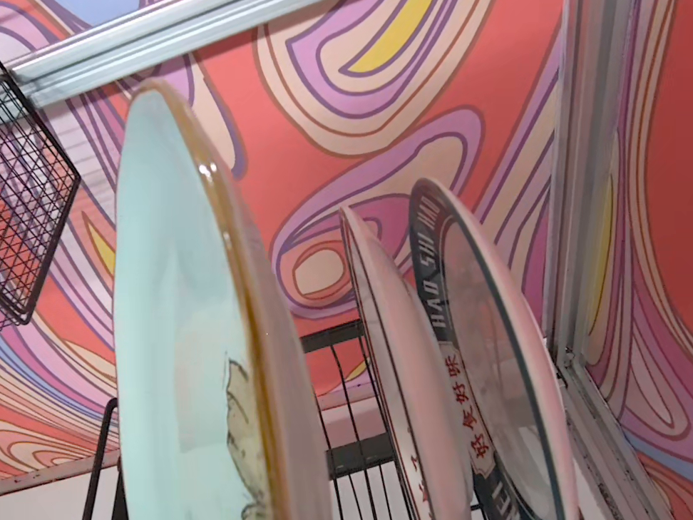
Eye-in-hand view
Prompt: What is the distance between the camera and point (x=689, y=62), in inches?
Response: roughly 12.9 inches

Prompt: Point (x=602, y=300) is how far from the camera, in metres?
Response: roughly 0.525 metres

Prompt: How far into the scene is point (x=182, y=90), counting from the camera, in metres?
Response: roughly 0.402 metres

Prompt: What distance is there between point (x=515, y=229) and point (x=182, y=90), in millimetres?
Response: roughly 359 millimetres

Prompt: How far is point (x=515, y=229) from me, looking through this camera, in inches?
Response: roughly 20.9 inches

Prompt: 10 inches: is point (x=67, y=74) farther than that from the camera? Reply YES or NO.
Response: YES

